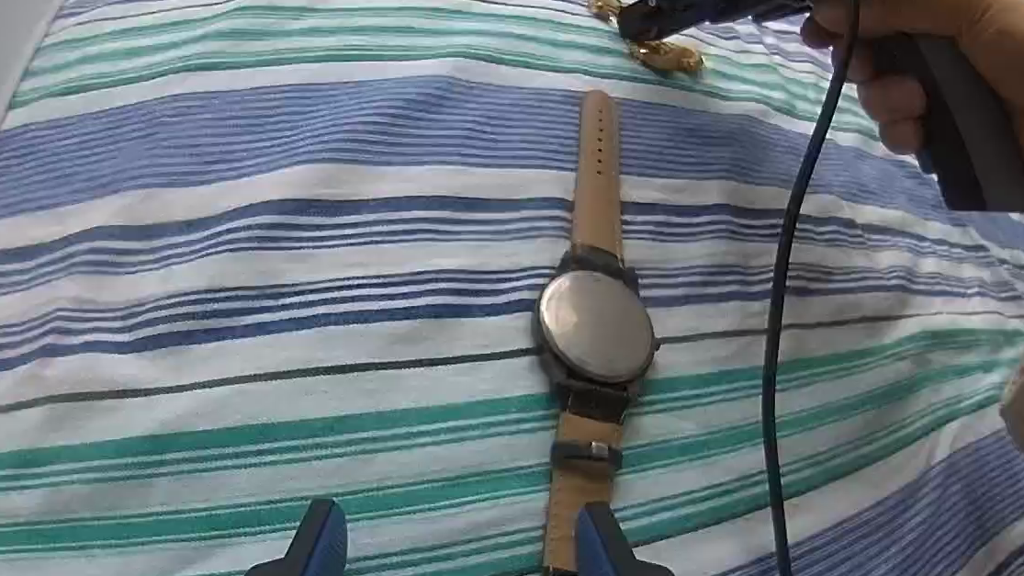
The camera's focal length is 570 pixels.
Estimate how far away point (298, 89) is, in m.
0.193
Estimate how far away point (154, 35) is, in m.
0.196
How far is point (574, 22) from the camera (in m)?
0.256
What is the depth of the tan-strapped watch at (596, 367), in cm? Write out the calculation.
Real span ≈ 3.0 cm
Edge pixels: (544, 367), (647, 368)
Span in the image = √((647 - 544)² + (368 - 367)²) = 103 px
Depth = focal length · real span / span in the image = 570 · 3.0 / 103 = 16.6 cm
